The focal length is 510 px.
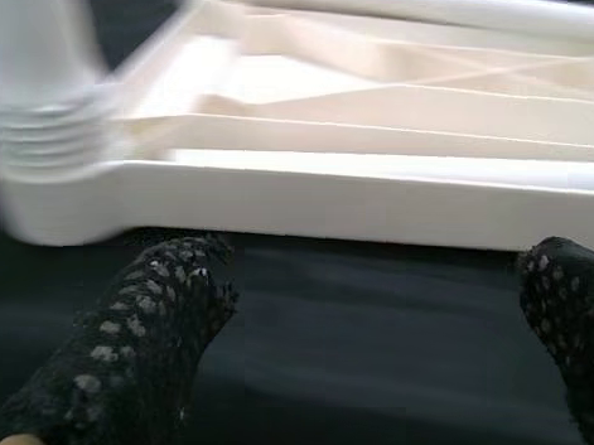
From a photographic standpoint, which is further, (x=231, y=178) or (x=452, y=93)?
(x=452, y=93)

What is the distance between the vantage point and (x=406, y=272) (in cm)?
21.9

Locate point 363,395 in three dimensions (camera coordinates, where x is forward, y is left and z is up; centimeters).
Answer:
(17.5, -2.3, -6.0)

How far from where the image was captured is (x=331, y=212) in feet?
0.707

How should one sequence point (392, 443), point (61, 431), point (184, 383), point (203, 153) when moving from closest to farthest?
point (61, 431) → point (184, 383) → point (392, 443) → point (203, 153)

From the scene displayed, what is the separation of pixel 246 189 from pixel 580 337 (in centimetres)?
15.4

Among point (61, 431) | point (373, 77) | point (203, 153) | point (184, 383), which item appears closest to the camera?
point (61, 431)

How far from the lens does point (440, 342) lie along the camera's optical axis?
0.192m

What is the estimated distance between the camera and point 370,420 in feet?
0.558

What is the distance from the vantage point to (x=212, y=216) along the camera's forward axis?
0.221m

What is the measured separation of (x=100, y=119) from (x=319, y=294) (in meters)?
0.110

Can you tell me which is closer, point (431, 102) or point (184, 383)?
point (184, 383)

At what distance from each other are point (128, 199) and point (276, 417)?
0.108m

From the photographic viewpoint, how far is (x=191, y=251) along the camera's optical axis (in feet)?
0.298

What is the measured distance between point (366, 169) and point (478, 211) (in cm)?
4.9

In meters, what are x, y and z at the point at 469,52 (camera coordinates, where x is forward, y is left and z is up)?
(0.365, -0.128, 0.126)

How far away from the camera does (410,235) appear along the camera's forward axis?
0.709 ft

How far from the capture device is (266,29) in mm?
422

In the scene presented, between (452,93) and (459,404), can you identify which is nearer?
(459,404)

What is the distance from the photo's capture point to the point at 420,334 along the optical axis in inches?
7.67

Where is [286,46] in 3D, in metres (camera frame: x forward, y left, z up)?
(0.419, 0.007, 0.146)

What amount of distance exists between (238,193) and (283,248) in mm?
33

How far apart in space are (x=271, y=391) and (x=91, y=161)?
11.1 centimetres
